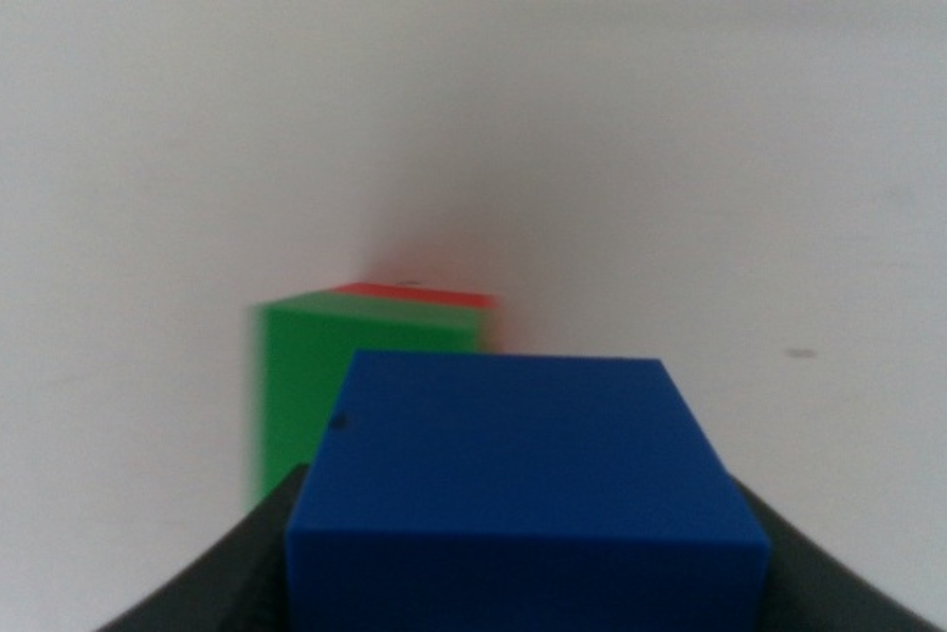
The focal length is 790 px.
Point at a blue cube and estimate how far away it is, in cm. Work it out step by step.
Position in the image: (525, 483)
Opposite edges: (300, 491), (737, 491)
Size in the image = 737 − 300 = 437 px
Real size ≈ 5.7 cm
Depth = focal length × real size / size in the image = 790 × 5.7 / 437 = 10.3 cm
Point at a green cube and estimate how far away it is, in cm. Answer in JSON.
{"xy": [321, 359], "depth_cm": 17.8}
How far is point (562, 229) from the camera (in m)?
0.271
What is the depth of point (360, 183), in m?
0.277
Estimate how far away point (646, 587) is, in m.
0.092
